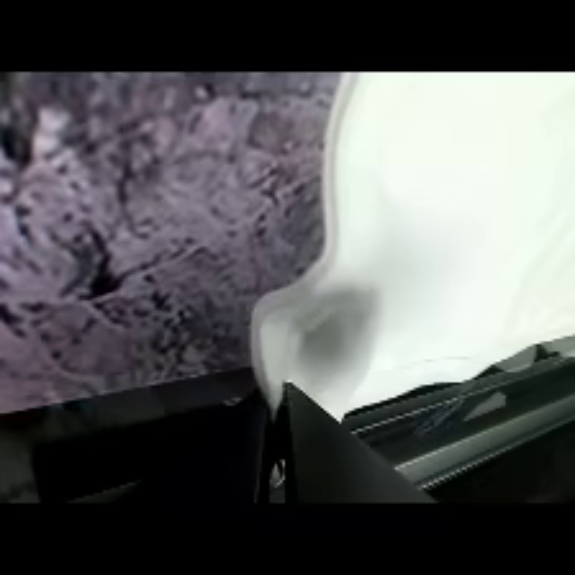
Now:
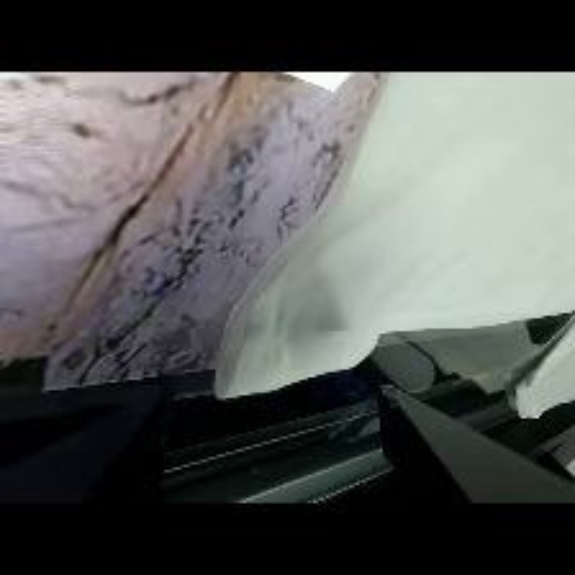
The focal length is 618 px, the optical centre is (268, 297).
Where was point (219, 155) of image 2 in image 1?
moved
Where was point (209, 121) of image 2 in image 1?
moved
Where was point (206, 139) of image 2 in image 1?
moved
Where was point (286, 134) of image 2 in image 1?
moved
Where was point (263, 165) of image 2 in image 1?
moved
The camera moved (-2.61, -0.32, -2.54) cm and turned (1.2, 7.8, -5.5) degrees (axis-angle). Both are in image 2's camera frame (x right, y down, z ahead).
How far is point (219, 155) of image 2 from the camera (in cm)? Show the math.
Same point in image 1: it moved, so can't triangulate
Estimated depth ≈ 13.6 cm
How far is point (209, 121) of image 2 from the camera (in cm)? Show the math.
Same point in image 1: it moved, so can't triangulate
Estimated depth ≈ 12.7 cm
